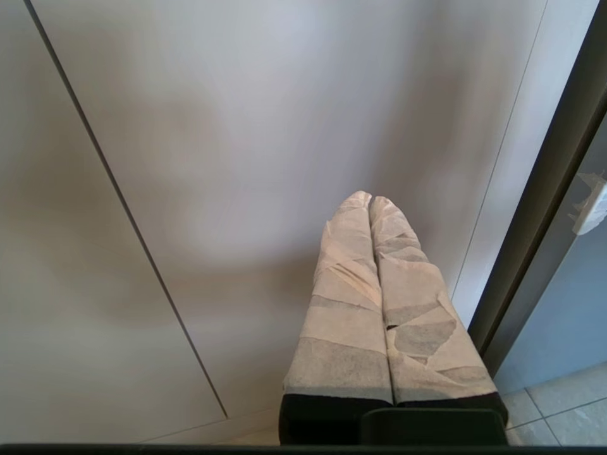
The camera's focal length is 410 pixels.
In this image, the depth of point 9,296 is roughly 48.4 centimetres.
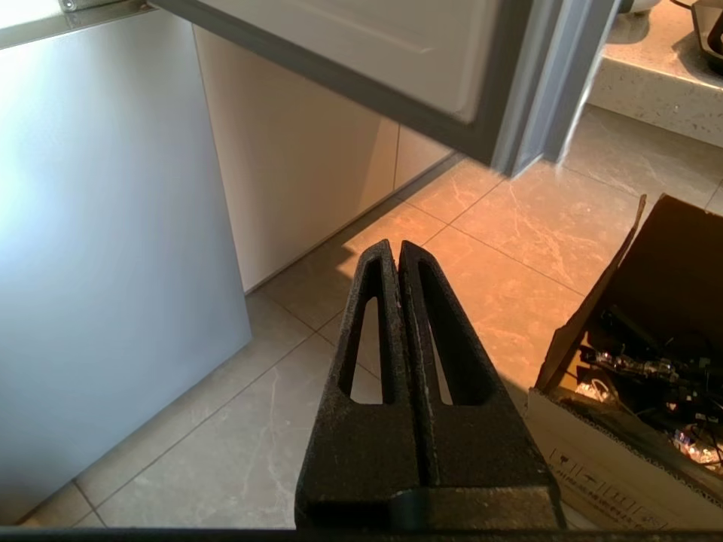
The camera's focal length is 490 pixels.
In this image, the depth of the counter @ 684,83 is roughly 39.6 centimetres.
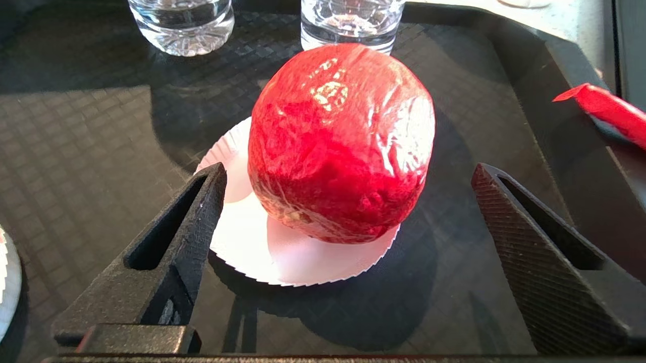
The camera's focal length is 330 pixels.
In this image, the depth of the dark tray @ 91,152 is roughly 17.8 centimetres.
